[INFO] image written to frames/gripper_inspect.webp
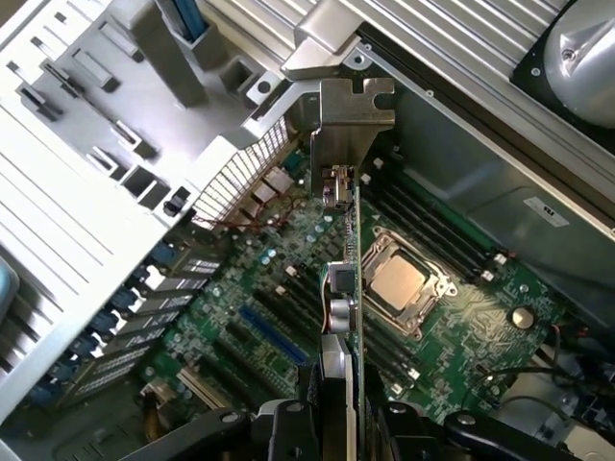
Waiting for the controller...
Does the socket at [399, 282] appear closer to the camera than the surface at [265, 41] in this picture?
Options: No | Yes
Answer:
Yes
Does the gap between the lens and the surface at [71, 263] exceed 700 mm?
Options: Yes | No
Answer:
No
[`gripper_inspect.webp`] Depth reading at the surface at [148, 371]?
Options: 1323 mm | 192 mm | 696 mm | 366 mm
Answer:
366 mm
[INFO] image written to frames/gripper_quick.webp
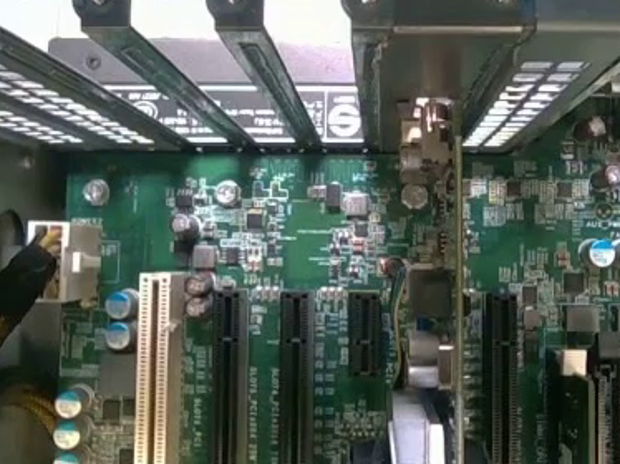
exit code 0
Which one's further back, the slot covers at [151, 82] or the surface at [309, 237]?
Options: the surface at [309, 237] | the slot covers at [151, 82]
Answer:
the surface at [309, 237]
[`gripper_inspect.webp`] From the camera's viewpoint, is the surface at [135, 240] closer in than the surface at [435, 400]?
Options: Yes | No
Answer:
Yes
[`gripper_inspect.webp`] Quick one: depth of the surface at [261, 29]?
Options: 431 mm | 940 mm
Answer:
431 mm
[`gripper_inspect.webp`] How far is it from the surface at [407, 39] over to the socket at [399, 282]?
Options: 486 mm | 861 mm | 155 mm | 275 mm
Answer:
275 mm
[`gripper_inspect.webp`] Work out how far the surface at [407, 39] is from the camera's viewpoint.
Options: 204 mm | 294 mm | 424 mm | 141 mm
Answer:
424 mm
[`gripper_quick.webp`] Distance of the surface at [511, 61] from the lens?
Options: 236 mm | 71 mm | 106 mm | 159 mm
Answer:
106 mm
